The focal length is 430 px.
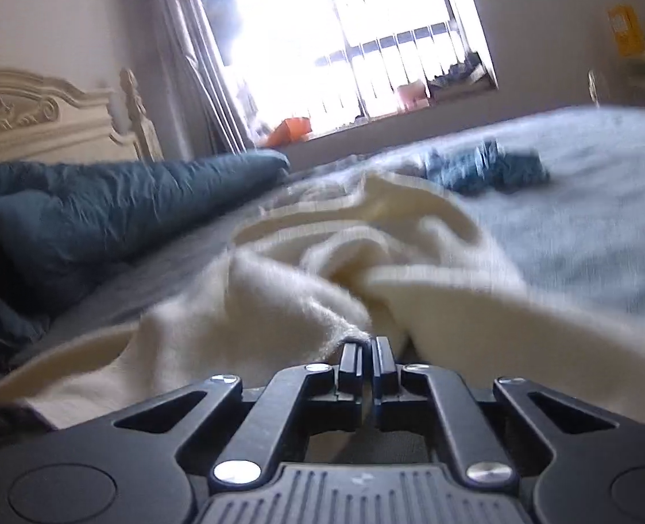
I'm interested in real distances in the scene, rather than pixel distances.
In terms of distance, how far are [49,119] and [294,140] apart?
138.3cm

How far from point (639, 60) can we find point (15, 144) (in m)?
2.681

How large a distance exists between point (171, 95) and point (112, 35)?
0.526 m

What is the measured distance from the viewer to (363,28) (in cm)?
266.3

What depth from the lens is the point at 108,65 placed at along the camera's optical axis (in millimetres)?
1838

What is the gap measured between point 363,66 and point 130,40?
1.579m

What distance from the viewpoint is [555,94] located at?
6.085 ft

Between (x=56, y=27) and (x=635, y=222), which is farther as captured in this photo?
(x=56, y=27)

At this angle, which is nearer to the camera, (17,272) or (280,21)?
(17,272)

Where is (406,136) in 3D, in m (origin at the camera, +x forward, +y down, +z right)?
(2.171, -0.665, 0.438)

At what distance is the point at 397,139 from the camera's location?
2.185m

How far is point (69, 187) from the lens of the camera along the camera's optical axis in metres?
0.995

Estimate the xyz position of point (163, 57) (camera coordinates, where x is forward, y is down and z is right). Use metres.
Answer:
(2.234, -1.207, -0.978)

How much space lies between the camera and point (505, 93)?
76.64 inches

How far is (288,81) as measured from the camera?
2.900 metres

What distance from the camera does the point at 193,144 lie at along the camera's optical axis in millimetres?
2282

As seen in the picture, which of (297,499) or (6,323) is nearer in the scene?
(297,499)

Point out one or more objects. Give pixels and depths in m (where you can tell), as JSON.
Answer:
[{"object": "curtain", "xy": [177, 23], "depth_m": 2.053}, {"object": "cream carved headboard", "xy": [6, 116], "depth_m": 1.179}, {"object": "small blue crumpled cloth", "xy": [487, 168], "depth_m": 0.670}, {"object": "dark teal quilt", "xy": [86, 213], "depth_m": 0.928}, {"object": "bed sheet", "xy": [614, 213], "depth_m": 0.409}, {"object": "bright window", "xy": [344, 7]}]
